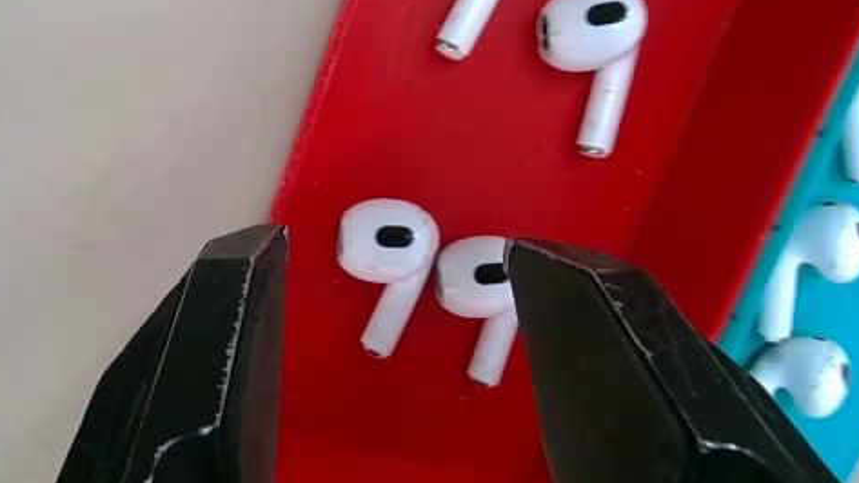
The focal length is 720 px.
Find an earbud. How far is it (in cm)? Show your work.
Position in the image: (594, 24)
Endpoints: (540, 52), (632, 76)
Apparent size = sqrt((632 - 540)**2 + (76 - 52)**2) = 95 px
True size ~ 1.7 cm
Distance from the camera = focal length * true size / apparent size = 720 * 1.7 / 95 = 12.9 cm
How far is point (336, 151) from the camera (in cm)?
13.1
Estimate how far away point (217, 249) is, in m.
0.10
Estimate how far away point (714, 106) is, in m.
0.13
